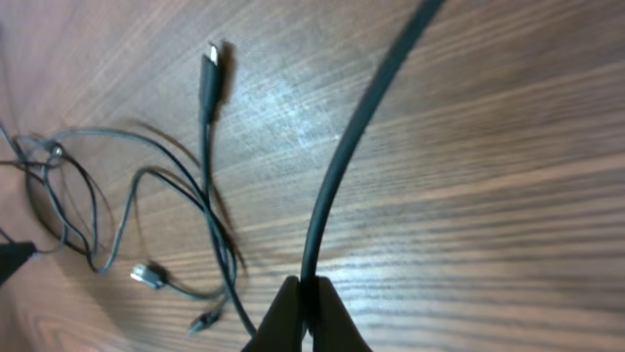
From the lens, point <65, 59> is about 24.0 centimeters away.
The segment joining point <218, 151> and point <185, 168> has a length of 3.5 centimeters.
Of point <579, 113> and point <376, 119>, the lower depth value goes to point <579, 113>.
Judging by eye, point <218, 151> is 17.5 centimeters from the camera.
The camera depth at point <185, 168> is 19.6 centimeters.
The camera sees point <207, 85> at a depth of 15.8 centimeters.
The distance from the camera to point <300, 326> is 6.6 centimeters.
A straight line from point <579, 113> to point <207, 85> would be 14.7 centimeters long.
